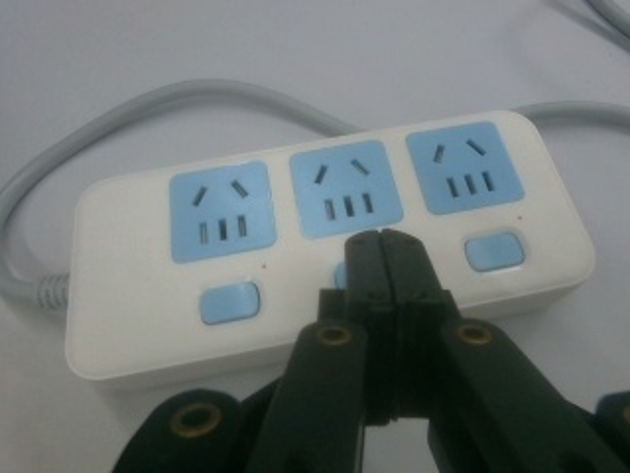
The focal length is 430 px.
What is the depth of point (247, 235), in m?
0.137
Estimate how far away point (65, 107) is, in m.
0.198
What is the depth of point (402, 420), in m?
0.140
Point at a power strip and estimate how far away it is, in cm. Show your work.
Location: (211, 237)
Endpoints: (71, 293), (568, 198)
Apparent size = √((568 − 71)² + (293 − 198)²) = 506 px
True size ≈ 16.3 cm
Distance = focal length × true size / apparent size = 430 × 16.3 / 506 = 13.9 cm
